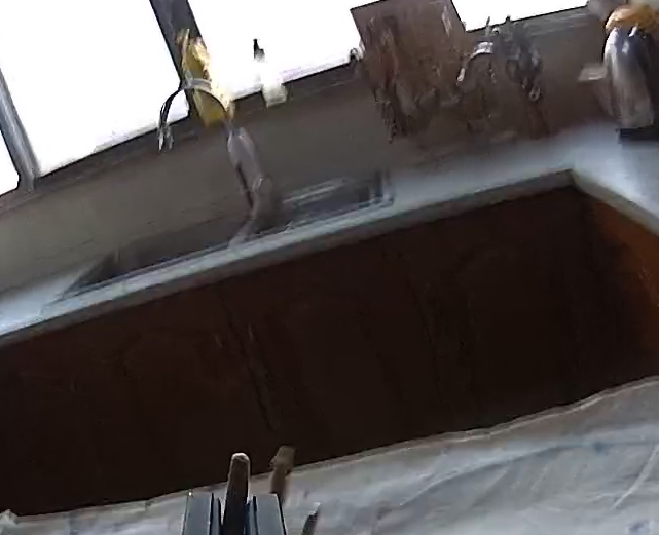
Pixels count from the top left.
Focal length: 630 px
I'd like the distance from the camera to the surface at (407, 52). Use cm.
approximately 143 cm
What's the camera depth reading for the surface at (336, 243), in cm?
approximately 119 cm
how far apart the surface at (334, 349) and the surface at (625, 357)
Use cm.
approximately 57 cm
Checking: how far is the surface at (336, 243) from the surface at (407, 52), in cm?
approximately 55 cm
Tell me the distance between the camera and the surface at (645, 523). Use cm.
approximately 36 cm
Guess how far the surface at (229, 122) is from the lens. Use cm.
approximately 158 cm
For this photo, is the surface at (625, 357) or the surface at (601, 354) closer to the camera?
the surface at (625, 357)
